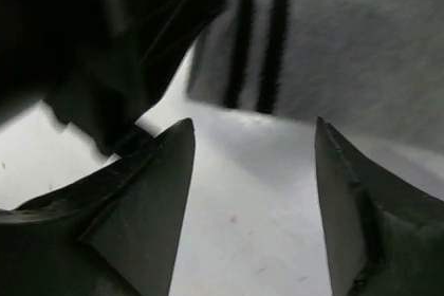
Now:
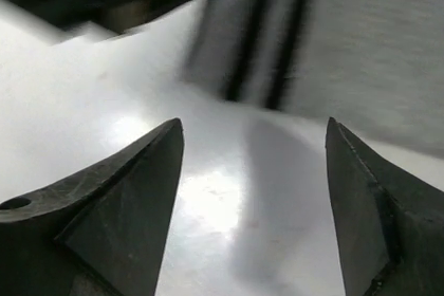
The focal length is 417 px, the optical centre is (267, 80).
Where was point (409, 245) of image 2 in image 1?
on the gripper
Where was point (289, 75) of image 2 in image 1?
[277, 81]
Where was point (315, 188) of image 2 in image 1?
[310, 183]
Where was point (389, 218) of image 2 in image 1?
on the gripper
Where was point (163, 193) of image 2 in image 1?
on the gripper
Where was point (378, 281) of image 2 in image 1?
on the gripper
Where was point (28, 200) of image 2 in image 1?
on the gripper
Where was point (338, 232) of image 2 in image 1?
on the gripper
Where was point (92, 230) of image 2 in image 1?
on the gripper
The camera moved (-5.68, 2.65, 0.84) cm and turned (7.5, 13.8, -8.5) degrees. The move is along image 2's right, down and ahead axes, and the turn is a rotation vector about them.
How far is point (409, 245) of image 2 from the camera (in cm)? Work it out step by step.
In image 1: it moves with the camera, so can't triangulate
Depth by eye ≈ 6.0 cm
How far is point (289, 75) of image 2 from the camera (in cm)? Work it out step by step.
In image 1: (277, 81)
Lens distortion: small
Without the rotation = (277, 81) rotated by (-7.5, -13.8, 8.5) degrees = (171, 131)
Shift in x = 171 - 289 = -118 px
Pixels from centre = 171 - 267 = -96 px
Depth = (focal length · move right - pixels from centre · move ahead) / shift = (417 · (-5.68) - (-96) · 0.84) / (-118) = (-2368.56 - (-80.64)) / (-118) = -2287.92 / (-118) = 19.4 cm
